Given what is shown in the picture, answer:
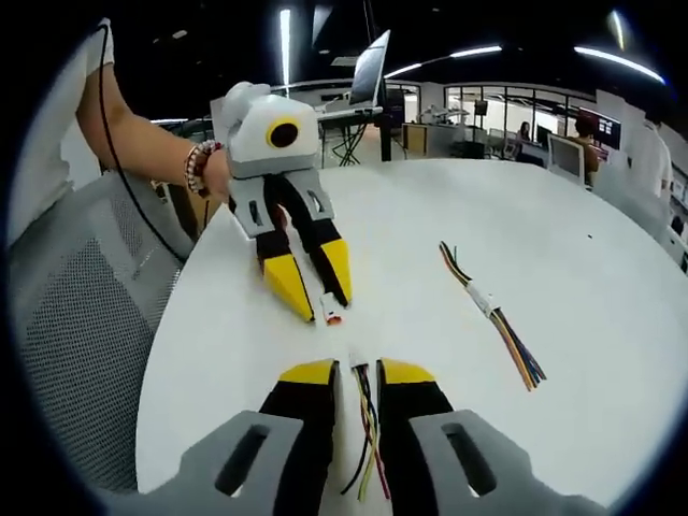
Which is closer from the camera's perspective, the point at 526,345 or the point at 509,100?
the point at 526,345

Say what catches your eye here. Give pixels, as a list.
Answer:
- spare multicoloured cable [489, 306]
- grey mesh chair [75, 323]

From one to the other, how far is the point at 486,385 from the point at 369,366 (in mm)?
75

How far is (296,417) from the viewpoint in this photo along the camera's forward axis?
65 millimetres

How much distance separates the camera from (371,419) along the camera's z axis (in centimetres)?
9.9

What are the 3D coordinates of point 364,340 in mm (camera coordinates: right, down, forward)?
(8, 51, 143)

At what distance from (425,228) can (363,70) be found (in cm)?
65.7

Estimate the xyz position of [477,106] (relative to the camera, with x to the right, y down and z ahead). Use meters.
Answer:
(2.593, -3.220, 3.355)

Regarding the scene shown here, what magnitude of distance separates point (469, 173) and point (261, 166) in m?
0.504

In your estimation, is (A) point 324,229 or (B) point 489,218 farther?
(B) point 489,218

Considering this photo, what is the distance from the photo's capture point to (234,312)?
169 millimetres

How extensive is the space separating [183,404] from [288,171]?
0.682ft

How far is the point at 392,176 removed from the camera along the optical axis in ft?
1.481

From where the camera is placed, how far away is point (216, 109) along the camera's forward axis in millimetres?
4176

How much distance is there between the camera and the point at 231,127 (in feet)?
0.479

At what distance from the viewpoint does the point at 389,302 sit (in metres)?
0.169

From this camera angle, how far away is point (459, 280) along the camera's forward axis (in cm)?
18.3

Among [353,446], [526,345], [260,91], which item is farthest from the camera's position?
[260,91]
